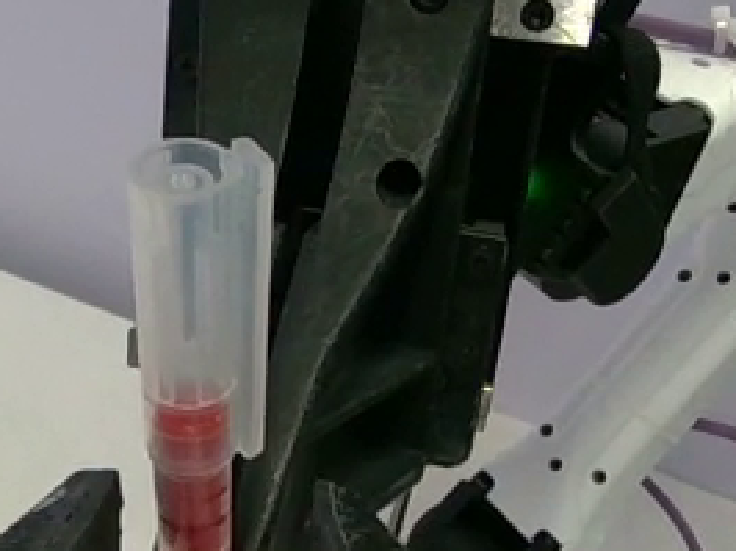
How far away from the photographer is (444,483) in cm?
78.6

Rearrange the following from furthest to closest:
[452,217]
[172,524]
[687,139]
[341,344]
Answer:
[687,139]
[452,217]
[341,344]
[172,524]

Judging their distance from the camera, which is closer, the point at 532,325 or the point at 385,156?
the point at 385,156

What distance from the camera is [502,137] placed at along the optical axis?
22.1 centimetres

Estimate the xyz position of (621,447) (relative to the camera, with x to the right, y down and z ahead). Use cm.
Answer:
(12.2, 8.4, 53.7)

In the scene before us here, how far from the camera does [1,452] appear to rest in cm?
69.4

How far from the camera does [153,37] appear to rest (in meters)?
0.797

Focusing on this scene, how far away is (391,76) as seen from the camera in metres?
0.189

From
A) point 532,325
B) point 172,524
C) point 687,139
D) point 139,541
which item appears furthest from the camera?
point 532,325

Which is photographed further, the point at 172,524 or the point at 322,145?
the point at 322,145

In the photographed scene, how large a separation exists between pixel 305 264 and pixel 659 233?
19.1 cm

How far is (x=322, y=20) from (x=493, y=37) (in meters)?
0.037

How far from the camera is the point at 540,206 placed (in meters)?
0.315

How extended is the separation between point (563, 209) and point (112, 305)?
66.0 centimetres

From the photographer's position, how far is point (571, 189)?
1.041 ft

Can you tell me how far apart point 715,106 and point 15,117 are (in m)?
0.621

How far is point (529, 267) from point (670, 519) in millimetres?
588

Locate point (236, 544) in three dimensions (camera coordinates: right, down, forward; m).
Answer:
(-0.019, 0.040, 0.157)

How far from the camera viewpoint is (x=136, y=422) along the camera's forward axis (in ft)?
2.500

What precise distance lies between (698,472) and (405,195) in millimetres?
756

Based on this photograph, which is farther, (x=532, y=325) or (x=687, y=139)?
(x=532, y=325)

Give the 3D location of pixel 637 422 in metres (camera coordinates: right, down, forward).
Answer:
(0.129, 0.072, 0.537)

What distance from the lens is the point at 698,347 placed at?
0.534 meters
